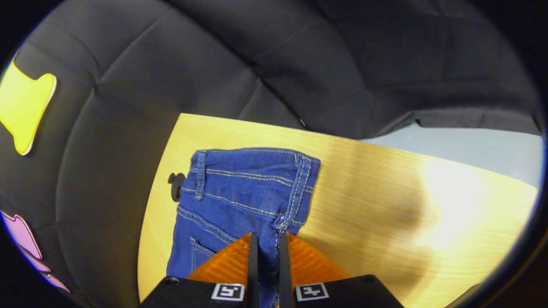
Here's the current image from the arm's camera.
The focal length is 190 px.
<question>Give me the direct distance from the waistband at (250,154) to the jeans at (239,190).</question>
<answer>approximately 40 millimeters</answer>
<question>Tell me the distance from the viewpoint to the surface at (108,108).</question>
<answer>approximately 241 millimeters</answer>
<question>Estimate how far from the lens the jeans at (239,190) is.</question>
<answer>approximately 170 millimeters</answer>
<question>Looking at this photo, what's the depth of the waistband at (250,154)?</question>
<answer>approximately 174 millimeters</answer>
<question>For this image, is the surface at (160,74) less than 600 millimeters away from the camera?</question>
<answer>yes</answer>
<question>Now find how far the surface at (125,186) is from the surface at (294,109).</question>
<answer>approximately 598 millimeters</answer>
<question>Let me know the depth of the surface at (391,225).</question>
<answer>approximately 106 millimeters</answer>
